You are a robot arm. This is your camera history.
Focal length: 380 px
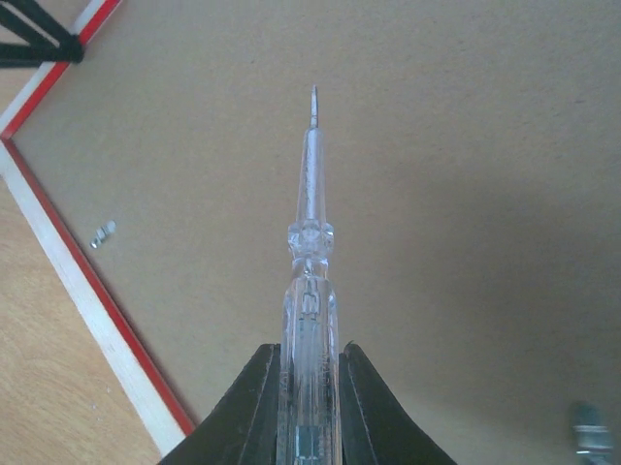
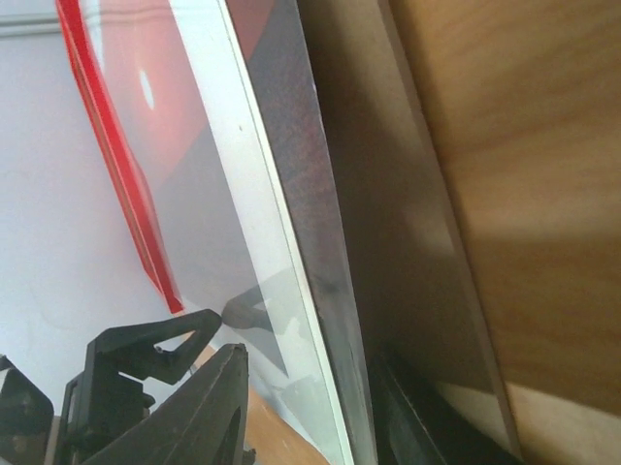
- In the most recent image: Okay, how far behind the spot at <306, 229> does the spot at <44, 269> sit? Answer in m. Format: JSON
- {"answer_m": 0.611}
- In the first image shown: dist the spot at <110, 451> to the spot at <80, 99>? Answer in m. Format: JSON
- {"answer_m": 0.253}
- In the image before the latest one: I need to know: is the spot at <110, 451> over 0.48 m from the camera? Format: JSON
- {"answer": false}
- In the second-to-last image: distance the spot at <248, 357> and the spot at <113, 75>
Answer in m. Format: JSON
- {"answer_m": 0.237}
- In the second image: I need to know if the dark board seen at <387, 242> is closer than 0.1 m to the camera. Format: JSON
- {"answer": true}
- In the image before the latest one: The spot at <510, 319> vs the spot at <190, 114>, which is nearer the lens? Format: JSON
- {"answer": "spot at <510, 319>"}
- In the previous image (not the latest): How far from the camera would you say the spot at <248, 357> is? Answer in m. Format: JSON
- {"answer_m": 0.193}
